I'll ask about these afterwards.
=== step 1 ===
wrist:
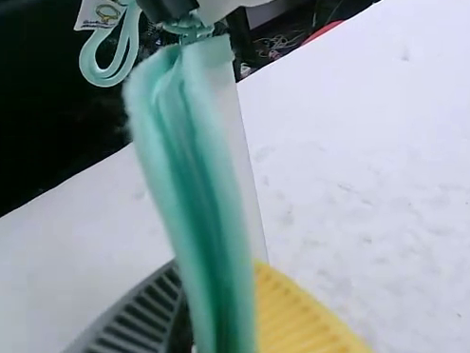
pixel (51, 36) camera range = 62.3 centimetres.
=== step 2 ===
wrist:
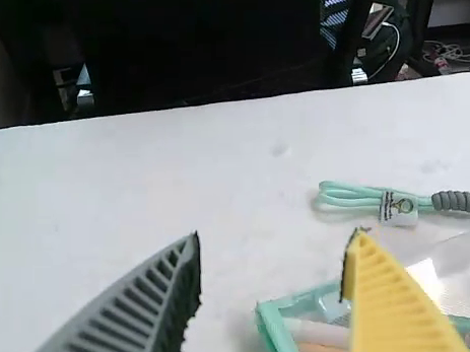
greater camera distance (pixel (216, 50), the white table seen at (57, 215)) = Pixel (216, 50).
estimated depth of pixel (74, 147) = 44.9 centimetres.
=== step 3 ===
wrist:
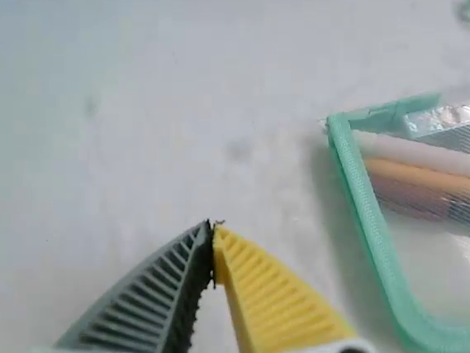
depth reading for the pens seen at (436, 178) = 19.3 centimetres.
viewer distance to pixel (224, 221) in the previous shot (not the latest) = 36.0 centimetres.
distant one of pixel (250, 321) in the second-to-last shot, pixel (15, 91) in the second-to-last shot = Pixel (15, 91) in the second-to-last shot.
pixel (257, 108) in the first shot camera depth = 52.2 centimetres.
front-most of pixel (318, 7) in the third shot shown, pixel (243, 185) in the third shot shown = Pixel (243, 185) in the third shot shown.
